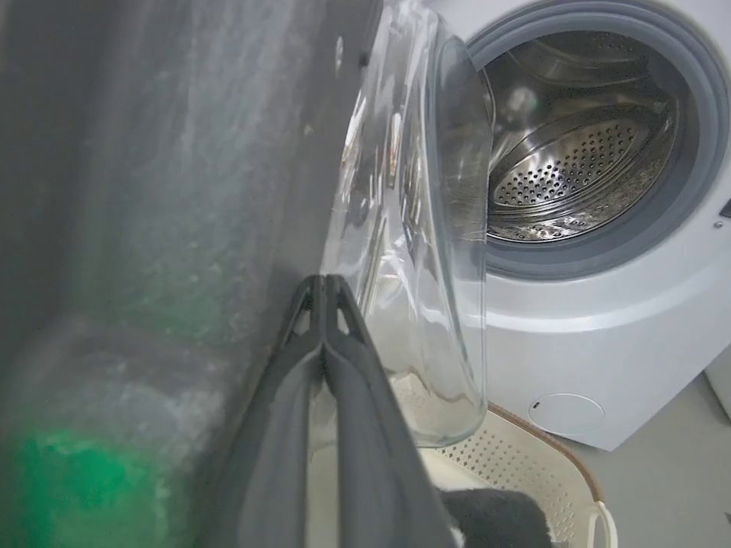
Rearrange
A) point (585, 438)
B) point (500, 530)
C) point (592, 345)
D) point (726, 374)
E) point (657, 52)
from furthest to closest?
point (726, 374)
point (585, 438)
point (592, 345)
point (500, 530)
point (657, 52)

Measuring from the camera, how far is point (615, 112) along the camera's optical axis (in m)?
0.436

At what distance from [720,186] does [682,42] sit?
0.548 feet

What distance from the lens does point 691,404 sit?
2.756 ft

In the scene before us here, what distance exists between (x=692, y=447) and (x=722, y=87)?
710 millimetres

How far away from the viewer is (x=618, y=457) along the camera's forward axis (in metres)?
0.712

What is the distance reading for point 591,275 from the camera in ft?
1.718

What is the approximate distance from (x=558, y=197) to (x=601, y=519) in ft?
1.308

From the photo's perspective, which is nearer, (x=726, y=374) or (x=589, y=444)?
(x=589, y=444)

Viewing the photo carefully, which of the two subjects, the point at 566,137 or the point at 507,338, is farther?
the point at 507,338

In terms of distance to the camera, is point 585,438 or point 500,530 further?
point 585,438

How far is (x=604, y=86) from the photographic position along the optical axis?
1.385 ft

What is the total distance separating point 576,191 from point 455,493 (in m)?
0.430

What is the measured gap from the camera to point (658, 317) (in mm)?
510

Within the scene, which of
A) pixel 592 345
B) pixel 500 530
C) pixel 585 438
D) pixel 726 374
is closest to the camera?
pixel 500 530

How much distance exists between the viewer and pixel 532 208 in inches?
20.51

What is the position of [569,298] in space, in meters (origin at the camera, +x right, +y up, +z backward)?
(0.289, -0.035, -0.549)

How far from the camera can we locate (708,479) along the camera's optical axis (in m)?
0.702

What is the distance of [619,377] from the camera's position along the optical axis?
581 mm

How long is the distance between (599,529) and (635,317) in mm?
268

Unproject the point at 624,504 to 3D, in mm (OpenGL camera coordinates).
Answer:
(436, -388, -644)

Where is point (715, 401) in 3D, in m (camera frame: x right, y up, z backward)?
(0.778, -0.284, -0.854)

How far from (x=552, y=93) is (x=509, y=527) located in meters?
0.519
